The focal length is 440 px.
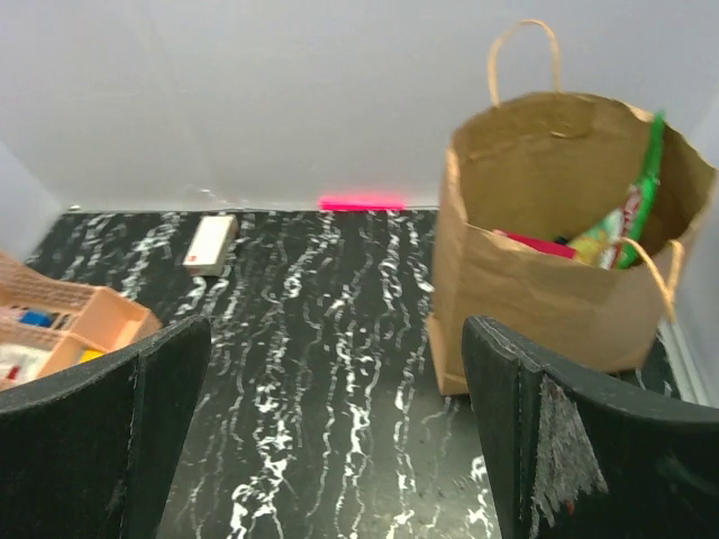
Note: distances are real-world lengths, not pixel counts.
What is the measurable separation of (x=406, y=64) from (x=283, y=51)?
180 mm

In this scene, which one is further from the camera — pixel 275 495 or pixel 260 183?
pixel 260 183

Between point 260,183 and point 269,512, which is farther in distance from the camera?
point 260,183

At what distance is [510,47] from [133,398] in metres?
0.661

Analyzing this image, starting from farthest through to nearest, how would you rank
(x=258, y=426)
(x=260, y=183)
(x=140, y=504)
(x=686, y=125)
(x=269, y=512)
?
(x=260, y=183) > (x=686, y=125) > (x=258, y=426) > (x=269, y=512) > (x=140, y=504)

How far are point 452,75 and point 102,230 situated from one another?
729 mm

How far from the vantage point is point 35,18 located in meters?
0.652

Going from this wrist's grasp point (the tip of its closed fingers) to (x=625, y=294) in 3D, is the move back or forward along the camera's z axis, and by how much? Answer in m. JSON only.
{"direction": "forward", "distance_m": 0.191}

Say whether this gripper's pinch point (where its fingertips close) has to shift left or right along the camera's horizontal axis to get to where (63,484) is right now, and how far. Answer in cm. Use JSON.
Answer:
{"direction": "left", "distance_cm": 4.0}

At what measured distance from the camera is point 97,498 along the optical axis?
8.1 cm

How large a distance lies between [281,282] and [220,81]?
333 millimetres

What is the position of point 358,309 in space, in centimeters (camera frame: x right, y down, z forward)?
(-0.2, 5.5, 68.1)

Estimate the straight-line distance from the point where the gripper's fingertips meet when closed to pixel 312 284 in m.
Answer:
0.579

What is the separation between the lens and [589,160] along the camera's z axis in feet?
1.652

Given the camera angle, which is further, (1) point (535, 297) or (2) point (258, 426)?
(2) point (258, 426)

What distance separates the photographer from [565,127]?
49.1 centimetres

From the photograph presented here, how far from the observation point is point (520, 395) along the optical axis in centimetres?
10.2

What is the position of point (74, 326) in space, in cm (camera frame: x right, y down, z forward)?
(-40.5, 7.4, 62.1)

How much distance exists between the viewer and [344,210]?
2.709 ft

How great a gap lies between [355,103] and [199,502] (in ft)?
1.968

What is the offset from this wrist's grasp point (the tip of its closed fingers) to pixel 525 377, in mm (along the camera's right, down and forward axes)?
(45, 7, -51)

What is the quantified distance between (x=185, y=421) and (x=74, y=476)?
0.053 meters

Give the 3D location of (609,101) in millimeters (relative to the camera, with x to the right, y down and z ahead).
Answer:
(256, -177, 450)

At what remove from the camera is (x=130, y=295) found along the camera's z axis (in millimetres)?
764

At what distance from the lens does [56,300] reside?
0.731 metres

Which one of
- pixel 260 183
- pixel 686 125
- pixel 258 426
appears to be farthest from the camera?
pixel 260 183

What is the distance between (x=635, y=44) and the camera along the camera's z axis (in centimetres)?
57.6
